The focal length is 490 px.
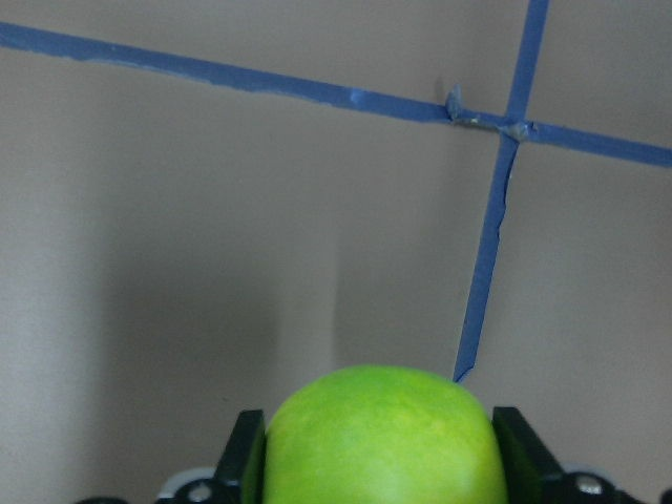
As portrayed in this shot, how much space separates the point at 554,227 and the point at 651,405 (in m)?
0.114

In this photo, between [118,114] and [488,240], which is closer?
[118,114]

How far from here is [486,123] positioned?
23.2 centimetres

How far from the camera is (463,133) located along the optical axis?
0.232 meters

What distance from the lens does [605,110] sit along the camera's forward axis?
239mm

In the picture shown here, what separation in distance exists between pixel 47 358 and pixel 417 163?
192mm

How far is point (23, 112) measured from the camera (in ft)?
0.680

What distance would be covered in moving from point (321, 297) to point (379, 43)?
0.394ft

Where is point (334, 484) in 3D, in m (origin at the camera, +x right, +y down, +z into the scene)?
(-0.001, 0.068, 0.144)

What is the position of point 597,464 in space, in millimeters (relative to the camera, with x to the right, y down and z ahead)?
(139, 113, 261)

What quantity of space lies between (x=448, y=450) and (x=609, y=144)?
0.179 metres

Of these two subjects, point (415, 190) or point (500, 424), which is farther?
point (415, 190)

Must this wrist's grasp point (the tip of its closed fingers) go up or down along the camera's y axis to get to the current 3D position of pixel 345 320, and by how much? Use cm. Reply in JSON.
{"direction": "up", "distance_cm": 2.5}

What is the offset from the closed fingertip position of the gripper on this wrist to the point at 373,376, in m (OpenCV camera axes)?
(0.000, -0.014, 0.011)

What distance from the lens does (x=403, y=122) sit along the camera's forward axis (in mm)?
228

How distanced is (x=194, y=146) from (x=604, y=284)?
0.698 feet

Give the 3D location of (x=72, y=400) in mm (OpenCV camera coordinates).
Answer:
(-122, 67, 223)

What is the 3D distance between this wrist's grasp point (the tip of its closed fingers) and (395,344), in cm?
8.1

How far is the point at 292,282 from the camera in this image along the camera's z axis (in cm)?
22.9

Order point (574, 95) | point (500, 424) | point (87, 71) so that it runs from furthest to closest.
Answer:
1. point (574, 95)
2. point (87, 71)
3. point (500, 424)

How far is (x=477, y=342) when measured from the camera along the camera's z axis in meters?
0.244

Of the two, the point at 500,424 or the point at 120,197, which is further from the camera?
the point at 120,197

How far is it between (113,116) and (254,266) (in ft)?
0.293

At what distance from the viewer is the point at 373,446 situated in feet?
0.487

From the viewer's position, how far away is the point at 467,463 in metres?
0.143

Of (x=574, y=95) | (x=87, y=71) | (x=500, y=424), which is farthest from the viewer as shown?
(x=574, y=95)

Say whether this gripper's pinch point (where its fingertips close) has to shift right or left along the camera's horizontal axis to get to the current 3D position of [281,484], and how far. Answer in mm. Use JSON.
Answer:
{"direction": "left", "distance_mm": 30}
